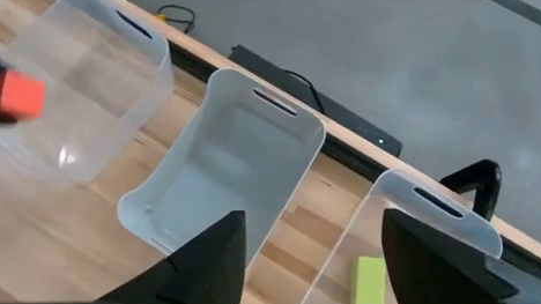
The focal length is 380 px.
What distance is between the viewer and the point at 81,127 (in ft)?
1.538

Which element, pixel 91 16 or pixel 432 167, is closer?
pixel 91 16

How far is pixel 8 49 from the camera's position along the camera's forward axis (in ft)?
1.635

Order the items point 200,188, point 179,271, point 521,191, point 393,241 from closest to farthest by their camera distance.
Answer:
point 179,271
point 393,241
point 200,188
point 521,191

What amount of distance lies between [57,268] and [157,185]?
0.474 feet

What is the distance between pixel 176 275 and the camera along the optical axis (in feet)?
0.222

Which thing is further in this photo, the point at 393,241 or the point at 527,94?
the point at 527,94

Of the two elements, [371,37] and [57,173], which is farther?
[371,37]

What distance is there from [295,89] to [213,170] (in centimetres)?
48.5

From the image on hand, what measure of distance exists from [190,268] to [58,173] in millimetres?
447

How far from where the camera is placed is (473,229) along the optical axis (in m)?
0.397

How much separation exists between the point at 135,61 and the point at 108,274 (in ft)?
0.877

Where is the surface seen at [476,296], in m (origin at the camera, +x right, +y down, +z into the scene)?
(0.034, 0.024, 0.060)

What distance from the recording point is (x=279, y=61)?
150.1 cm

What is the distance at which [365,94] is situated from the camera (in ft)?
4.795

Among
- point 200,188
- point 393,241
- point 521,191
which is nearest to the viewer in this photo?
point 393,241

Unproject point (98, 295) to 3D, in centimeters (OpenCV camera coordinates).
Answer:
(-18.6, 15.6, 40.8)

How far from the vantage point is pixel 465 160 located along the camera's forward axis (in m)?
1.386

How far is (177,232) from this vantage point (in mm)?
430

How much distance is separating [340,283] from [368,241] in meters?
0.059

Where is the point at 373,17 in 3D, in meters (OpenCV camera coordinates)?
(0.438, -0.566, 1.577)

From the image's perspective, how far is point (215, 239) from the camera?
0.085m

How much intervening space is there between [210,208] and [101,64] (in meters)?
0.243
